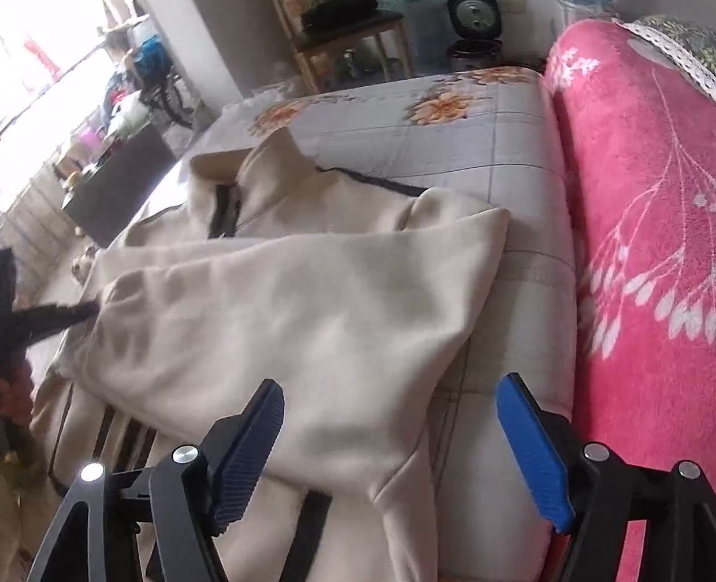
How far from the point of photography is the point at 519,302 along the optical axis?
201 mm

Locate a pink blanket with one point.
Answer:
(709, 257)

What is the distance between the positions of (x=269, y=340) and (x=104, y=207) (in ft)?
5.108

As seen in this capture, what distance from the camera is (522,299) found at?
7.91 inches

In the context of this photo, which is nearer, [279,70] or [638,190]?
[638,190]

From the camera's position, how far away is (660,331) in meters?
0.145

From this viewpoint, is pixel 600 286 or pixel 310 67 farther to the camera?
pixel 310 67

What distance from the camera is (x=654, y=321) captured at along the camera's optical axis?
0.495 feet

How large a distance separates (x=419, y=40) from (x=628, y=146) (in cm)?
167.0

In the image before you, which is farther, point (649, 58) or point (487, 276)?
point (649, 58)

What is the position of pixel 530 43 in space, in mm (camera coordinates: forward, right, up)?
(1298, 826, 1241)

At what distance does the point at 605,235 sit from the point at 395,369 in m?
0.182

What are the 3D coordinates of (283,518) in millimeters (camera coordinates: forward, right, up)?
(178, -47, -135)

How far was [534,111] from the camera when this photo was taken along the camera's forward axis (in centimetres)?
32.2

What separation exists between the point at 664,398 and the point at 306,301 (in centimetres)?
23.1

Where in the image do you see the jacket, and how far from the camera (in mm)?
(304, 304), 244 mm

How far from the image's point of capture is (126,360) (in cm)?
27.8

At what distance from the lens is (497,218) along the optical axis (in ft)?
0.741

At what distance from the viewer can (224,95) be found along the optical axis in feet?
5.044
